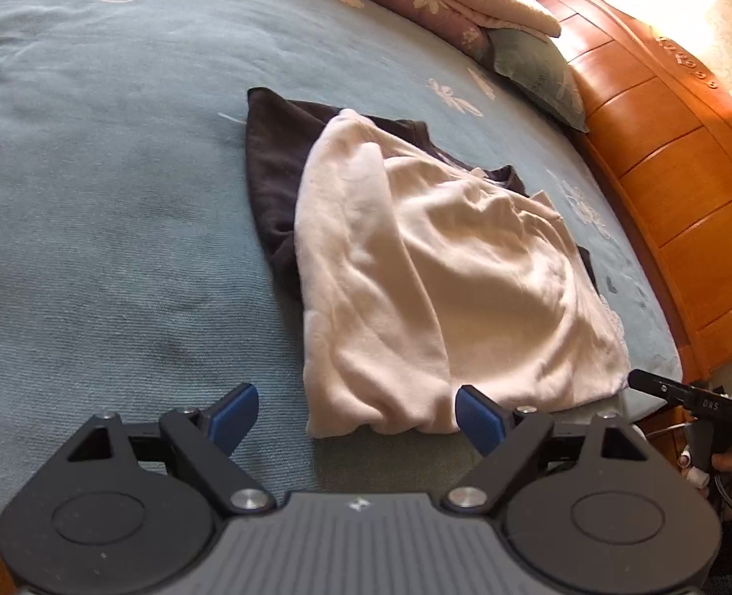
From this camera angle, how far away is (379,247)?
20.6 cm

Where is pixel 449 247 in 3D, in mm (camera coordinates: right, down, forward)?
(59, -35, 252)

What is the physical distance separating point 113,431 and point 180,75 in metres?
0.272

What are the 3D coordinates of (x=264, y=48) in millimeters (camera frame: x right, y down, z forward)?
(-105, -262, 311)

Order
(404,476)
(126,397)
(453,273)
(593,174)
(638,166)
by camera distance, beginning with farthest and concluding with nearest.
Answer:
(593,174) → (638,166) → (453,273) → (404,476) → (126,397)

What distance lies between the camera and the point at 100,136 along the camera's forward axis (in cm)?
16.7

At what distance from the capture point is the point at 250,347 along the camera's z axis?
0.562ft

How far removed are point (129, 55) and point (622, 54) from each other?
1.502 meters

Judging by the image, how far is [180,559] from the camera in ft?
0.130

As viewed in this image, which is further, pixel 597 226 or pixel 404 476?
pixel 597 226

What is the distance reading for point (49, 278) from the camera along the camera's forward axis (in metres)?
0.124

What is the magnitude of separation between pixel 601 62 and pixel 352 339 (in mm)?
1480

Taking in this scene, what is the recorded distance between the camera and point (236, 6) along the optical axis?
33.9cm

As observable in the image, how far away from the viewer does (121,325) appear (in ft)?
0.456

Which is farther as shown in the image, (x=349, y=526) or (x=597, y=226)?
(x=597, y=226)

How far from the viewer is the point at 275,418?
163 millimetres

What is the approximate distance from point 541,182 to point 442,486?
1.795 feet
